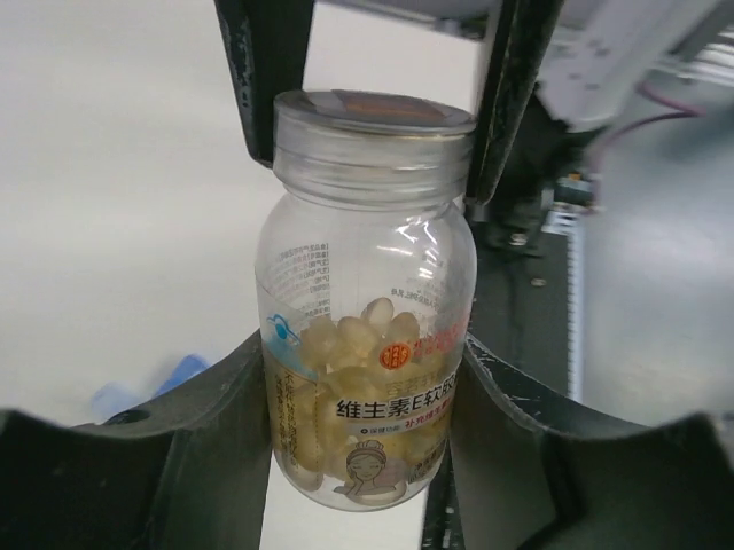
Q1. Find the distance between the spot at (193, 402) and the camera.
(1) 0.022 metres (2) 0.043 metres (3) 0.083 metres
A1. (3) 0.083 metres

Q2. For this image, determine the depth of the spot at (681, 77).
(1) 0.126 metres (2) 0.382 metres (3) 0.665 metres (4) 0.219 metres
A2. (3) 0.665 metres

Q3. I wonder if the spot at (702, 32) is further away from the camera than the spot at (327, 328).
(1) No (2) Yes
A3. (2) Yes

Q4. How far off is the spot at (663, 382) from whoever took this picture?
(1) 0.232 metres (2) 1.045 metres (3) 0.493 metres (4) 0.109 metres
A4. (3) 0.493 metres

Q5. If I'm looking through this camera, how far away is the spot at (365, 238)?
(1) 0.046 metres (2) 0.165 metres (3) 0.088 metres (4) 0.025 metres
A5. (3) 0.088 metres

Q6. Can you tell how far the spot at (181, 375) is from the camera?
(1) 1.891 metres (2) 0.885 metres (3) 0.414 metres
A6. (3) 0.414 metres

